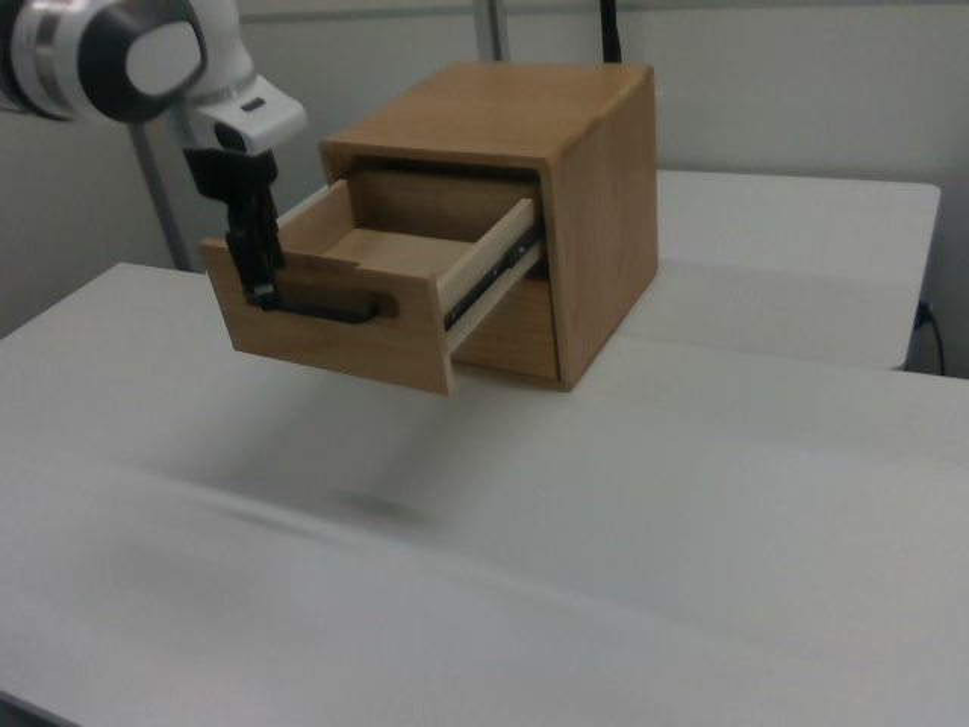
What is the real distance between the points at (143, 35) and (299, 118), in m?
0.148
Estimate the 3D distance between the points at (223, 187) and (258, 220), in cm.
4.7
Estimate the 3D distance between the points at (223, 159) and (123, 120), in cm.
11.9
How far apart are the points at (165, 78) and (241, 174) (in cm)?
13.4
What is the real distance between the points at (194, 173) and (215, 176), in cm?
2.5
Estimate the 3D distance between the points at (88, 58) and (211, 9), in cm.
11.9
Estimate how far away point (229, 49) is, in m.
0.755
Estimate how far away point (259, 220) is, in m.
0.854
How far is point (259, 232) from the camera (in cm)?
85.4
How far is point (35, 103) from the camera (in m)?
0.700
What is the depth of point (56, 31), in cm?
65.3
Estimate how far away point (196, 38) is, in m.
0.704
